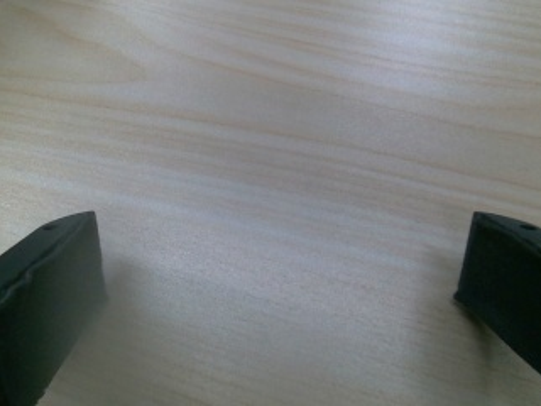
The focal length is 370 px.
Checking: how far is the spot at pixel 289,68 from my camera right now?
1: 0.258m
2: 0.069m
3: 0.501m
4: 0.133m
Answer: 4
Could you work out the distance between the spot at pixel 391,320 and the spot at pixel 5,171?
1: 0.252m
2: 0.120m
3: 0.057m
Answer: 2
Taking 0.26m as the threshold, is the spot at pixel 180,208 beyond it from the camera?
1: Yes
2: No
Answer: 2
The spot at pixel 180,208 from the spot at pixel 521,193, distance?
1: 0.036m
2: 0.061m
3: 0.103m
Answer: 3
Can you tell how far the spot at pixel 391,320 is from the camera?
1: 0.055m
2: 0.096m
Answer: 2
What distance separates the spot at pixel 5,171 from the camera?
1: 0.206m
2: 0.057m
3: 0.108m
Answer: 3
